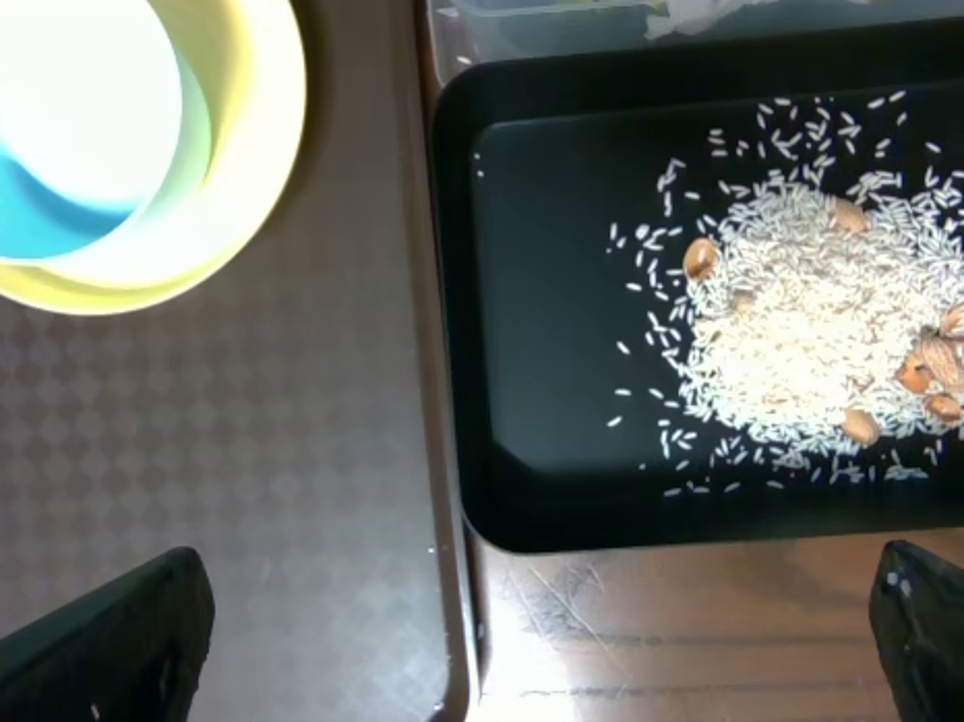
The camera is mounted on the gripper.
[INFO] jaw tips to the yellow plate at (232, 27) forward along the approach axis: 241 mm.
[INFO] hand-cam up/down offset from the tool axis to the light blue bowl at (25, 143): Up by 36 mm.
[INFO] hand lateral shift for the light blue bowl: Left by 222 mm.
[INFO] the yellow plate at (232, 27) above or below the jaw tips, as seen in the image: Above.
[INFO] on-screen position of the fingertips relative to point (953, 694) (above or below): Above.
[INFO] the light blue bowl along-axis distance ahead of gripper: 231 mm.
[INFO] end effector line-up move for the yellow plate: Left by 126 mm and up by 82 mm.
